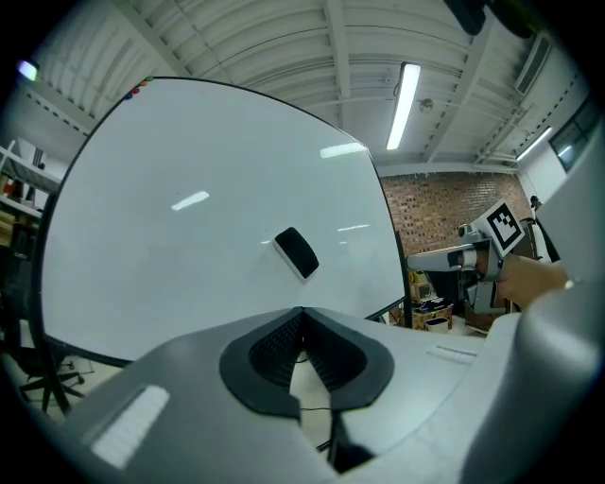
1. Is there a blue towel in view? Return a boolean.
False
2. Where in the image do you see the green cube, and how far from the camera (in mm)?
Not in view
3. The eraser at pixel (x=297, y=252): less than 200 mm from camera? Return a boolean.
False
